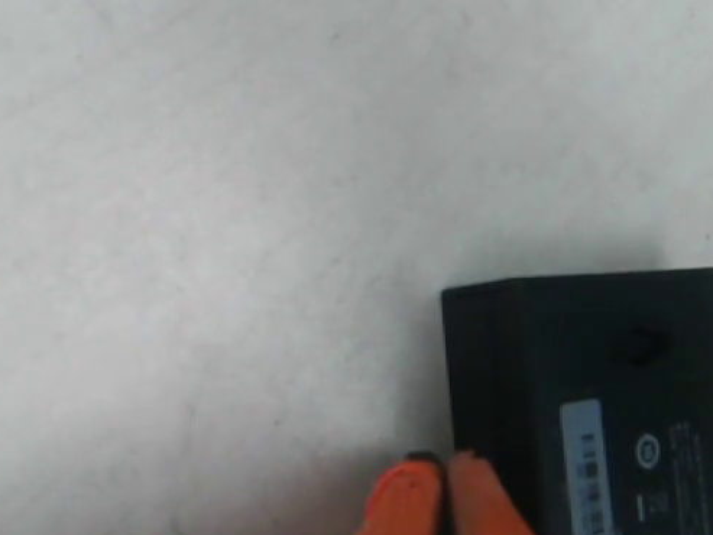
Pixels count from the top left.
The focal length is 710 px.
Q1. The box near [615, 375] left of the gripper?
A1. No.

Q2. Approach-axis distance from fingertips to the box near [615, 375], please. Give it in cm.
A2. Roughly 0.7cm.

